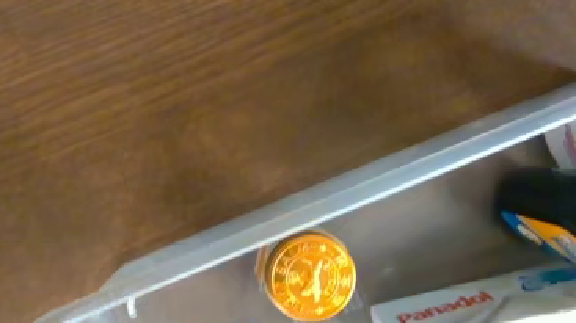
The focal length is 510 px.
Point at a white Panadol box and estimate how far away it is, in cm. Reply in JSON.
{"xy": [546, 317], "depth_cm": 22.7}
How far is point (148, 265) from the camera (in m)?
0.278
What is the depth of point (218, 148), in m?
0.274
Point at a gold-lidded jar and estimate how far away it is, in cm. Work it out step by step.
Pixel: (306, 270)
Edge pixels: (269, 296), (350, 258)
Size in pixels = √((350 − 269)² + (296 − 258)²) = 89 px
True size ≈ 3.9 cm
Distance from the camera = focal length × true size / size in pixels = 510 × 3.9 / 89 = 22.3 cm
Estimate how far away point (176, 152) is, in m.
0.274
